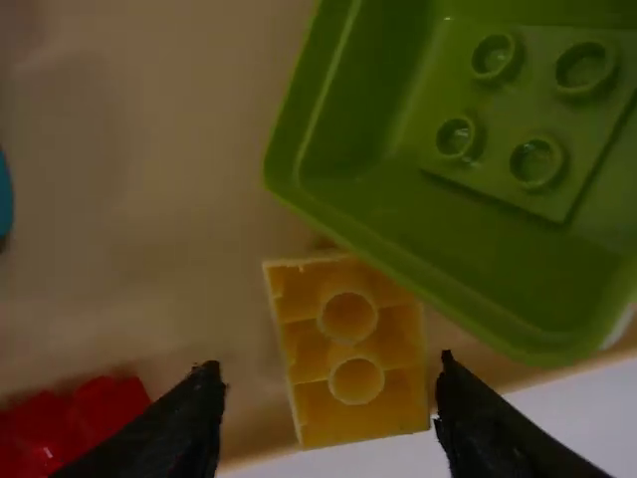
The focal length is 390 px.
Give a pixel on a loose yellow block, and its distance along the optical axis in cm. Answer: x=347, y=348, 9 centimeters
Along the viewing direction, how far away is the surface at x=368, y=134? A rough figure will do. Answer: 9 centimeters
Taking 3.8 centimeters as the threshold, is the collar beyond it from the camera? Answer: not in view
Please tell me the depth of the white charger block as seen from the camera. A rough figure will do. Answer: no white charger block in this image
